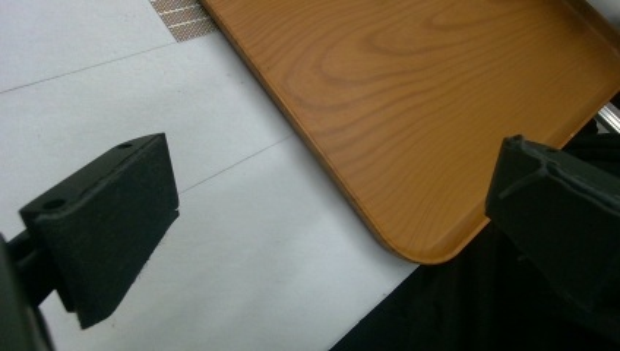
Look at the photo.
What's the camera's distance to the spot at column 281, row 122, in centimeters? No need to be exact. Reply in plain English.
20 cm, roughly.
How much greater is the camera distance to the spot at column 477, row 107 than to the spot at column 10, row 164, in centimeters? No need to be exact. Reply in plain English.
10 cm.
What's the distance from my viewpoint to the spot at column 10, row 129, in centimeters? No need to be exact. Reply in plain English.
Its depth is about 15 cm.
